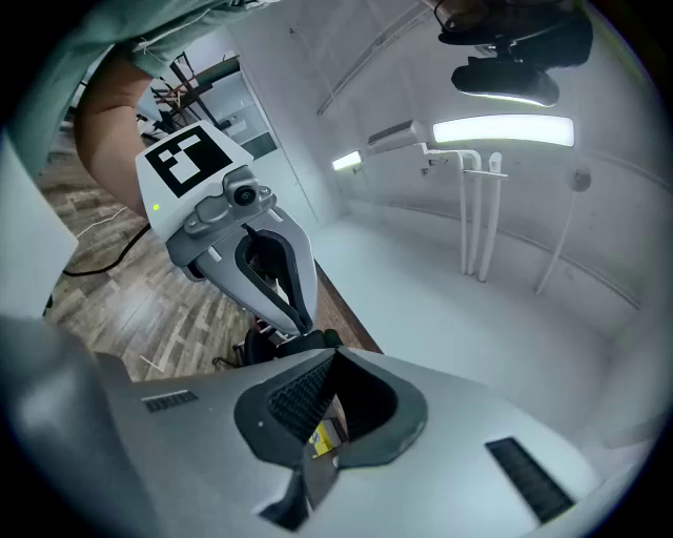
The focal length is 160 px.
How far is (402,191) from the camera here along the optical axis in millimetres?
2208

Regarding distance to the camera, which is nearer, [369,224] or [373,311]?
[373,311]

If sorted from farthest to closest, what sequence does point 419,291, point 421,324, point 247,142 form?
point 247,142 → point 419,291 → point 421,324

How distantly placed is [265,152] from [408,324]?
428.7cm

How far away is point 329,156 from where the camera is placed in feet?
11.204

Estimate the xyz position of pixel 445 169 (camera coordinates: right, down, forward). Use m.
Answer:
(1.141, -1.063, 1.313)

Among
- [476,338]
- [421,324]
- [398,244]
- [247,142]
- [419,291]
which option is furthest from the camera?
[247,142]

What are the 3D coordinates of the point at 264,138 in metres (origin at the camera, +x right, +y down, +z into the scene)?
(-1.642, -3.030, 2.824)

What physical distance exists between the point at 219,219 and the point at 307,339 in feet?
5.695

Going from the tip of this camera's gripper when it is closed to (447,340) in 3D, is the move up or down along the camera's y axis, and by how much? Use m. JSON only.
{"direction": "down", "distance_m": 0.533}

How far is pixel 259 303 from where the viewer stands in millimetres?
112

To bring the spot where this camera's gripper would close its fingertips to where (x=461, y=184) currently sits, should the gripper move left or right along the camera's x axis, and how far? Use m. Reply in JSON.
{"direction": "right", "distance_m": 1.025}

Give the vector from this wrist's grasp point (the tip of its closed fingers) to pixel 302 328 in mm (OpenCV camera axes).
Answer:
(-20, -8, 13)

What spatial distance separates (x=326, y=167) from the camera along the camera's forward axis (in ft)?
11.627

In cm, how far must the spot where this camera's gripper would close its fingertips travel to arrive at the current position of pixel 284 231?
10.2

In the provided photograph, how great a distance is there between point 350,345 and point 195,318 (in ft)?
5.177

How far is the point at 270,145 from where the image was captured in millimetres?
2955

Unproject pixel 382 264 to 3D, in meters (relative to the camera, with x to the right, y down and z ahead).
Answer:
(0.641, -0.091, 2.182)

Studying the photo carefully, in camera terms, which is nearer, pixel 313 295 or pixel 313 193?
pixel 313 295

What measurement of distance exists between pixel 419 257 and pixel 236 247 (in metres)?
2.197

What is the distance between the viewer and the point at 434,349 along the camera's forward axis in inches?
43.82

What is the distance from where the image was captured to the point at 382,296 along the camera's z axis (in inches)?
69.51

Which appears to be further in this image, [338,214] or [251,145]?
[338,214]

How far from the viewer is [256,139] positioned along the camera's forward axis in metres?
2.778

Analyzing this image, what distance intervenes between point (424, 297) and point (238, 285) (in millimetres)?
1736

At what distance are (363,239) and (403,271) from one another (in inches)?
47.88

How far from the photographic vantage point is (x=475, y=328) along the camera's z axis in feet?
3.454
